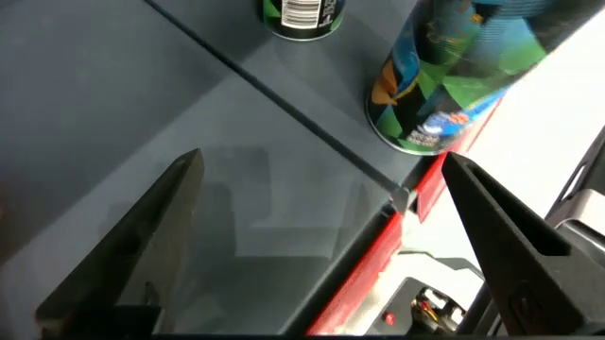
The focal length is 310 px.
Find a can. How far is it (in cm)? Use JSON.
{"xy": [301, 20], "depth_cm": 21.2}
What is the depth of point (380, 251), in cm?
18.8
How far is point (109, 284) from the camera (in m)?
0.071
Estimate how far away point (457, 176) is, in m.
0.118
